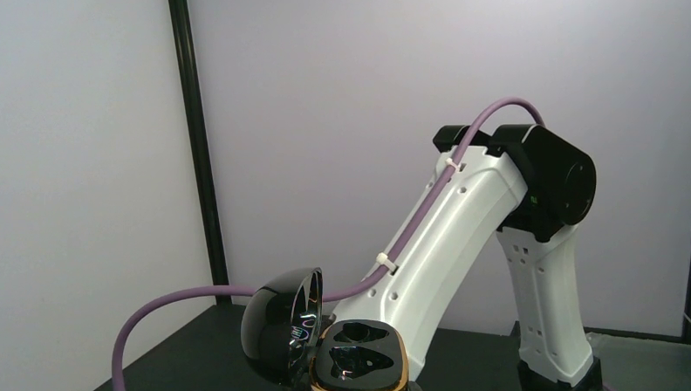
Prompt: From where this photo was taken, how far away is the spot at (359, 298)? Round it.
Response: 27 cm

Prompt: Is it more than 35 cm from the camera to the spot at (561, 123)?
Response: yes

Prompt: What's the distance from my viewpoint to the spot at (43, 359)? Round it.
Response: 63 cm

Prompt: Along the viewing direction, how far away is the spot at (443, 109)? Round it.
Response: 74 cm

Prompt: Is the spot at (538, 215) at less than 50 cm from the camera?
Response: yes

